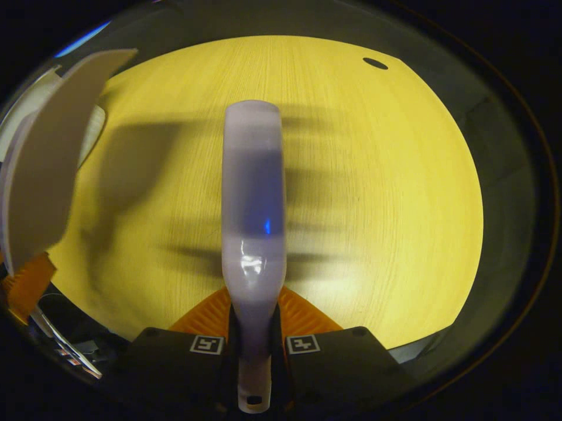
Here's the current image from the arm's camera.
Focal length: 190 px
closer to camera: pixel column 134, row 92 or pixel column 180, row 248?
pixel column 180, row 248
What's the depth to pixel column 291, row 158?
0.182 meters
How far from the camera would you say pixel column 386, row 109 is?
0.201 meters
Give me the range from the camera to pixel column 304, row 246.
0.170 meters
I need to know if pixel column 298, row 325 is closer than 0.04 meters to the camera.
no
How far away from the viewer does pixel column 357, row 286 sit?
0.168 meters
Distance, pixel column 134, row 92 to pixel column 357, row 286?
0.486 meters
